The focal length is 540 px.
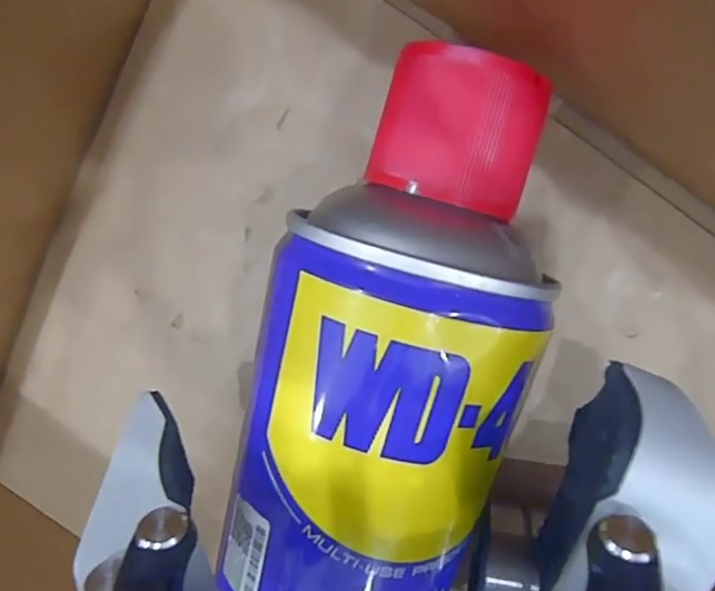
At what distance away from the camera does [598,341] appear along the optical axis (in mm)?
147

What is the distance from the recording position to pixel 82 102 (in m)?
0.16

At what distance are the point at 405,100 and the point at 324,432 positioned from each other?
6.6cm

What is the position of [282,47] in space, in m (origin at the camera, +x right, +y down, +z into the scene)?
(-0.020, -0.064, 0.152)

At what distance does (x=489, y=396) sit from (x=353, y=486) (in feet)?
0.10

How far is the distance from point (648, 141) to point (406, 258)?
0.244 ft

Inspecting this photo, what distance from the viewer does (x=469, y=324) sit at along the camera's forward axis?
3.66 inches

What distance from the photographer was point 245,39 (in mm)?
153

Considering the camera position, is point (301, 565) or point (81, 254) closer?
point (301, 565)

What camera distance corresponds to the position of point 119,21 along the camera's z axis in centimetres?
15.3

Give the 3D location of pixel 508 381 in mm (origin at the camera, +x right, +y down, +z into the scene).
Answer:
(28, 16, 100)

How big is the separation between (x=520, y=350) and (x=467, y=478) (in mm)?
28

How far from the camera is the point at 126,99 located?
0.533 ft

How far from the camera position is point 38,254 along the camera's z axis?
0.17 m

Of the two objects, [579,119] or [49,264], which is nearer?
[579,119]

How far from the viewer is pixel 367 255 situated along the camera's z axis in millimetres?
94

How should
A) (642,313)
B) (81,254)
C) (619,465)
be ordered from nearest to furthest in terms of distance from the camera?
(619,465)
(642,313)
(81,254)

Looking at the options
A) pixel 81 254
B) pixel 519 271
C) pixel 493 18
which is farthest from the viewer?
pixel 81 254

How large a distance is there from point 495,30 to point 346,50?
0.134 ft

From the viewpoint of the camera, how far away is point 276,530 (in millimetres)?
105

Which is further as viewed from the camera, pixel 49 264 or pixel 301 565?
pixel 49 264

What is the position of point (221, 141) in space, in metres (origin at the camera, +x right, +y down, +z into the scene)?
(-0.039, -0.042, 0.159)

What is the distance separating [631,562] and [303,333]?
0.215 feet
